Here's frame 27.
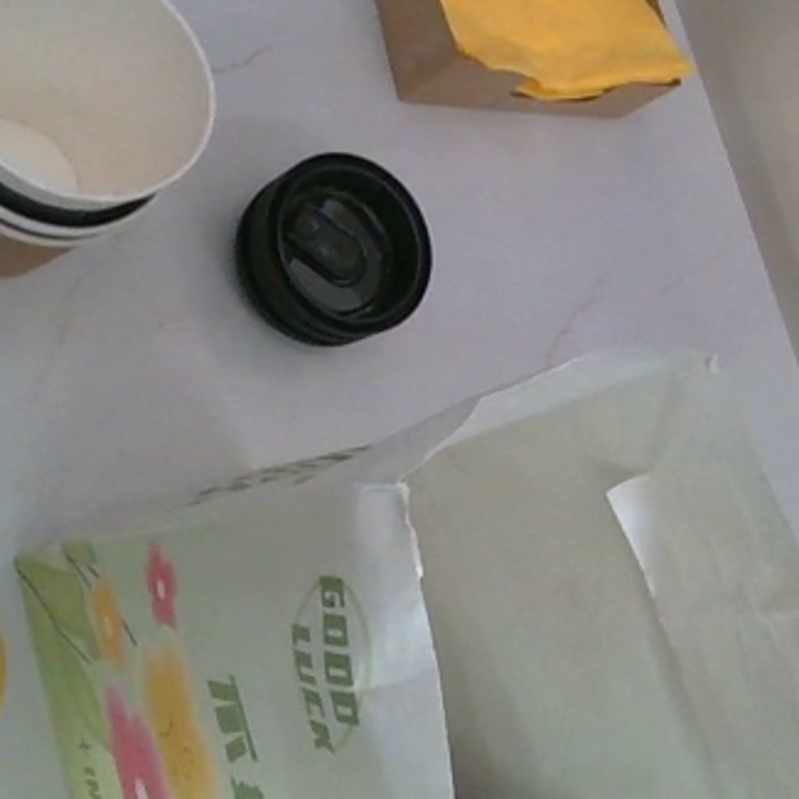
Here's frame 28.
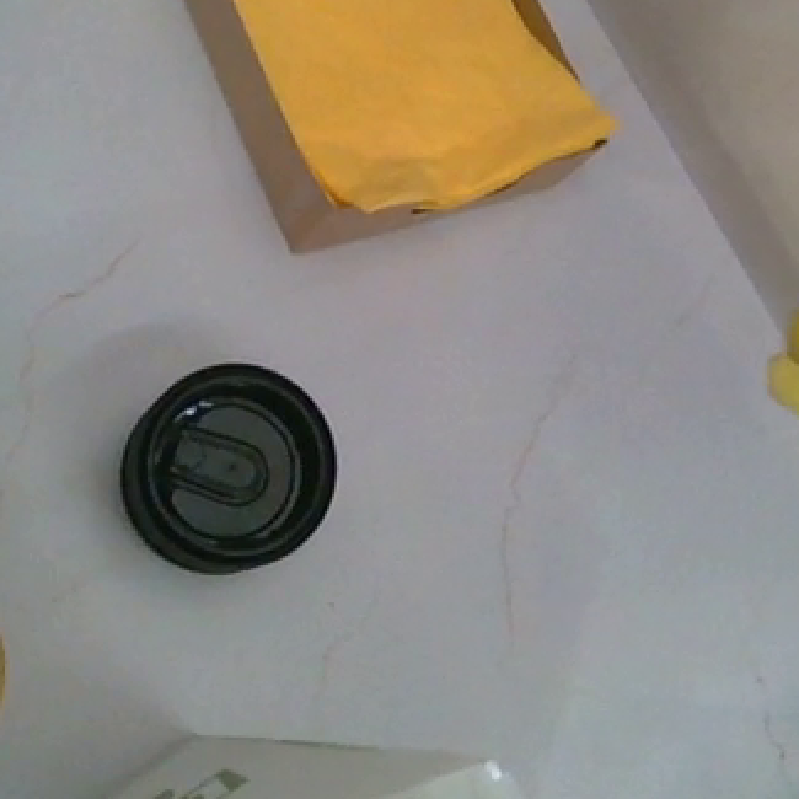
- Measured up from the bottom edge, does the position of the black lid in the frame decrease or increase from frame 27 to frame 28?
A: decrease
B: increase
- A
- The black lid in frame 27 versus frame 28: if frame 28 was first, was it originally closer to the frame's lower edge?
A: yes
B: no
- A
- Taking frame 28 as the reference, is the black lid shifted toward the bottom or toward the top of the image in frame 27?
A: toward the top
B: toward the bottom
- A
